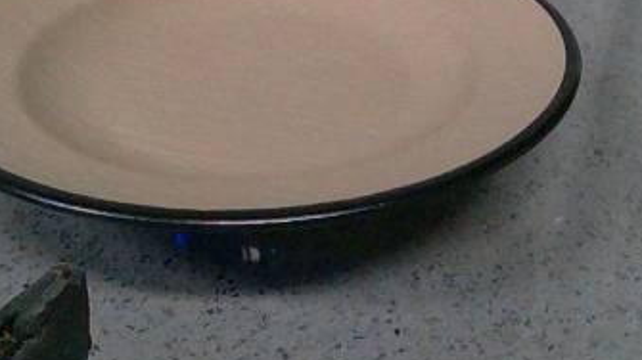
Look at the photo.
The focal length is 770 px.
Lateral offset, tool tip to the plate @ <196, 77>? Round it.
=> That's 6 cm left.
